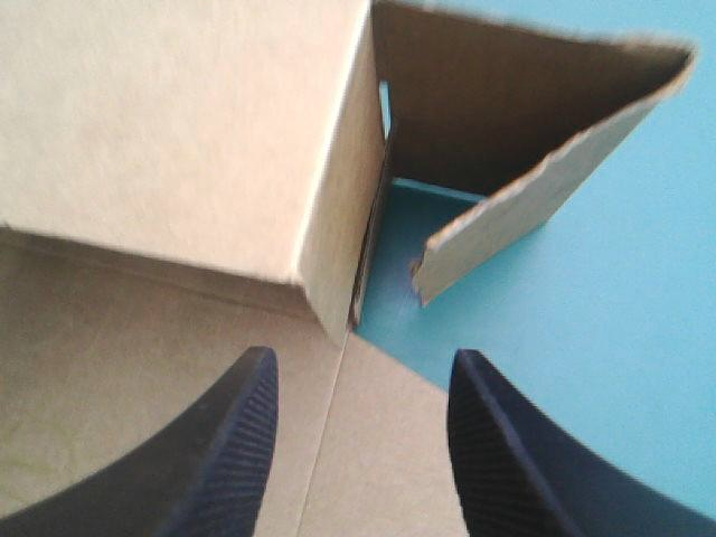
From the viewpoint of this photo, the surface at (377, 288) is 33.6 cm away.
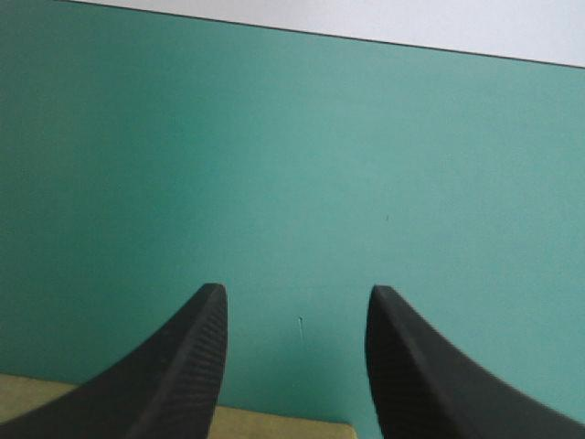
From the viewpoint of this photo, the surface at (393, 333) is 9.5 cm away.
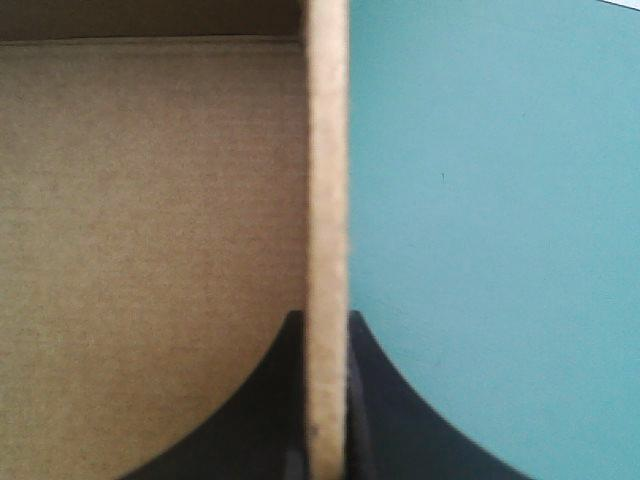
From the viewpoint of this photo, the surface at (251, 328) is 16.4 cm away.
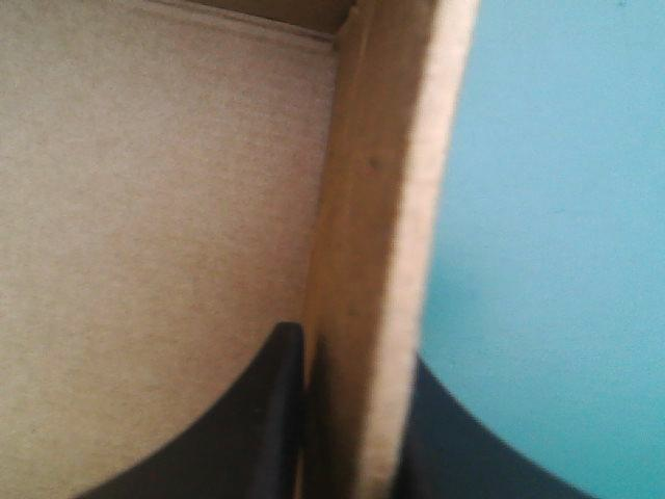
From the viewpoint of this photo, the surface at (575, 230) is 16.6 cm away.
